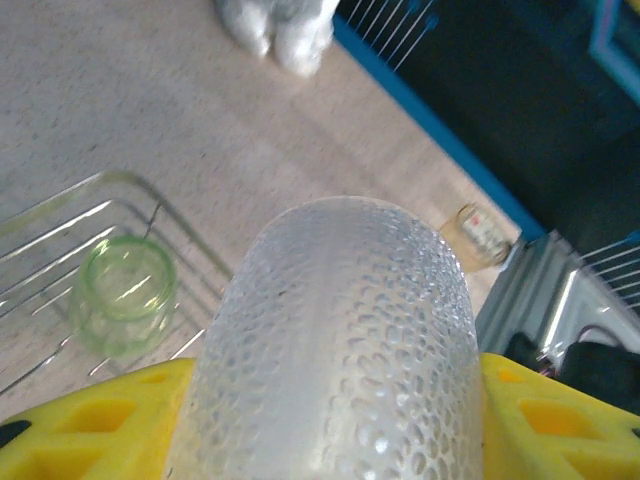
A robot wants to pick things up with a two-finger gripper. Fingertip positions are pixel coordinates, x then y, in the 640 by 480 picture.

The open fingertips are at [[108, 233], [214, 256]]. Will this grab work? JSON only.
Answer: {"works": false, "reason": "slips"}

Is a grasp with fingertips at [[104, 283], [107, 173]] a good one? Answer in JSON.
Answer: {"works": false, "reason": "finger_hits_object"}

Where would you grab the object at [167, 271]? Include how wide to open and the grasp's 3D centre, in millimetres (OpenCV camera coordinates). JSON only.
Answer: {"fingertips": [[60, 291], [190, 289]], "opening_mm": 78, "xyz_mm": [-126, 34, 257]}

